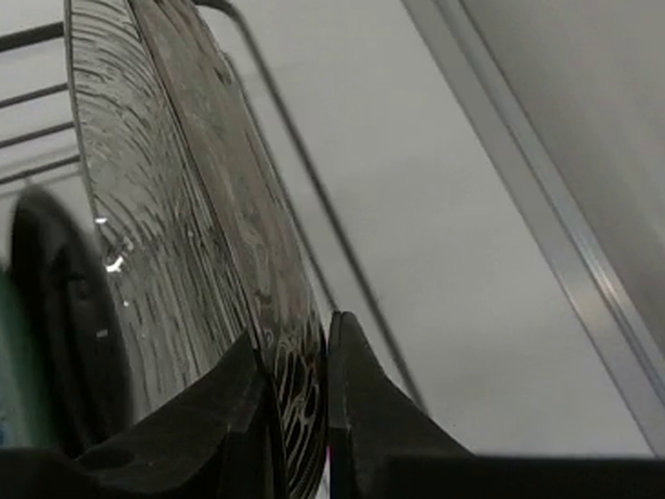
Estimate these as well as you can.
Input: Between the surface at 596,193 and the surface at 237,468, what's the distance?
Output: 47.2 cm
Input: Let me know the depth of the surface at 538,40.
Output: 50.3 cm
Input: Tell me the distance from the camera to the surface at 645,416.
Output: 44.1 cm
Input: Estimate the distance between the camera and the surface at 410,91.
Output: 47.8 cm
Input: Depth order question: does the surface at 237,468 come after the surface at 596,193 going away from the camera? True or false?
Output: false
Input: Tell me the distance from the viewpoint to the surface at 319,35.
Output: 48.1 cm
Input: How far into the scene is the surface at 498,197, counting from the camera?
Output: 46.3 cm
